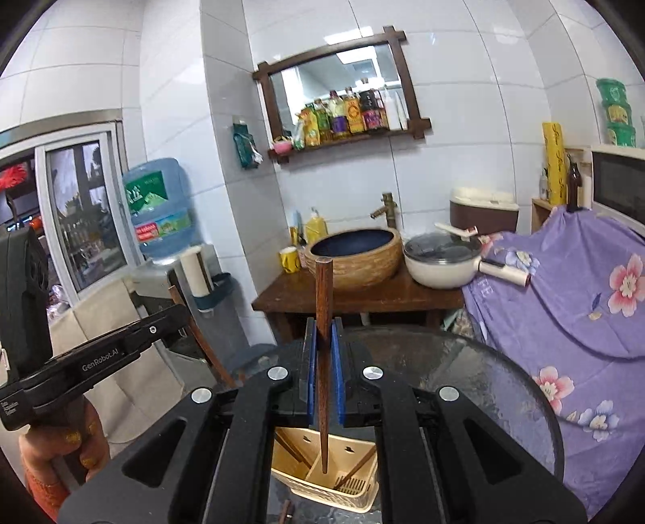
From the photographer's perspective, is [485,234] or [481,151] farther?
[481,151]

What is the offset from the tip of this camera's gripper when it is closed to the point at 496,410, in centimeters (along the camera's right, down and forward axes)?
(32.8, 24.6, 18.6)

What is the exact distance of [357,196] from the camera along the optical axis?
45.19 inches

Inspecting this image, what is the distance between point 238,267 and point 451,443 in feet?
3.406

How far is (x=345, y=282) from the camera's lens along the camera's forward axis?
85.5 centimetres

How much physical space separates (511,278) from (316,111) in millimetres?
1000

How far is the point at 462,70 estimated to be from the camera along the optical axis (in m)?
0.741

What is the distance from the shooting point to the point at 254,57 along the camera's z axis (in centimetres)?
98.6

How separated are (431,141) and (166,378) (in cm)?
171.6

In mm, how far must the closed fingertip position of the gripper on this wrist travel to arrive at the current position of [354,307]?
714

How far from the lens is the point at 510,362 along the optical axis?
1.320ft

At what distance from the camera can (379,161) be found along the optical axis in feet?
3.452

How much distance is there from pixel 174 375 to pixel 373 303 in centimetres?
107.9

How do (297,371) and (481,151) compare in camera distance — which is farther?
(481,151)

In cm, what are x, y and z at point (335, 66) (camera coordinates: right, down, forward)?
(6.4, -92.8, 92.1)

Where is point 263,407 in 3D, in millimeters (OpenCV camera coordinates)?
(-17, 42, 61)

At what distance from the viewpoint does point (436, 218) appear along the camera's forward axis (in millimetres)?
1067

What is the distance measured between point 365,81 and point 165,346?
1.544 metres

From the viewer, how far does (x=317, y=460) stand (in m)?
0.232

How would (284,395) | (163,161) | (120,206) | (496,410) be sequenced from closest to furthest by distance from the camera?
(284,395) → (496,410) → (163,161) → (120,206)

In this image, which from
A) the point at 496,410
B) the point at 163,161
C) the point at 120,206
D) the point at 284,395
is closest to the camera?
the point at 284,395

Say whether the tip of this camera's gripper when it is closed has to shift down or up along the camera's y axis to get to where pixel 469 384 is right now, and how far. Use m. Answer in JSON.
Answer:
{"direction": "down", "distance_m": 0.221}

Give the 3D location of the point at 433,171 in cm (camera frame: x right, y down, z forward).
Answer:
(50.6, -39.9, 99.2)

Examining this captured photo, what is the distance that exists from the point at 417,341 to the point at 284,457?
0.439 metres

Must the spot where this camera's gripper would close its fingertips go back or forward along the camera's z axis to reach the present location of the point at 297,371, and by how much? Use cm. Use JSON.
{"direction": "back", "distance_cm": 4.8}

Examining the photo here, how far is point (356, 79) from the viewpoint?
3.041 ft
